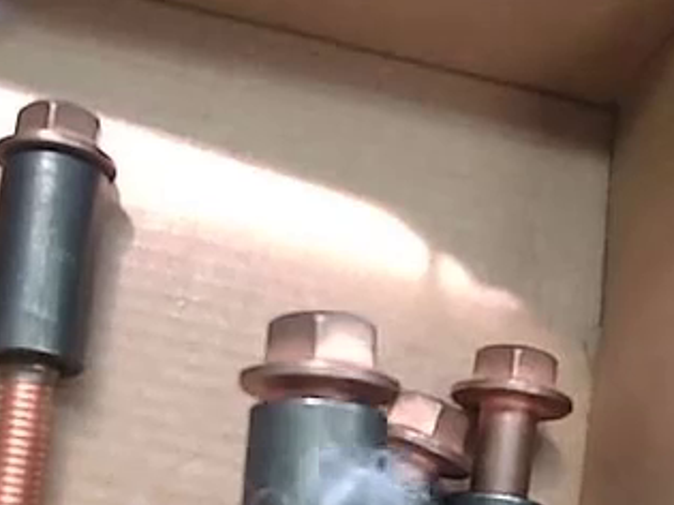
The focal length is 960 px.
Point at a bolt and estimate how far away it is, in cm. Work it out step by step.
Location: (512, 394)
Edges: (470, 479), (537, 350)
Size in the image = sqrt((537 - 470)**2 + (479 - 350)**2) = 145 px
Real size ~ 2.4 cm
Distance = focal length * real size / size in the image = 960 * 2.4 / 145 = 15.9 cm
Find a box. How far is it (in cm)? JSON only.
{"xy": [465, 105], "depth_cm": 19.1}
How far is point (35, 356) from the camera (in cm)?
15.3
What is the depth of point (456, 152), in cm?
18.9
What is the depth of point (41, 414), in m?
0.15
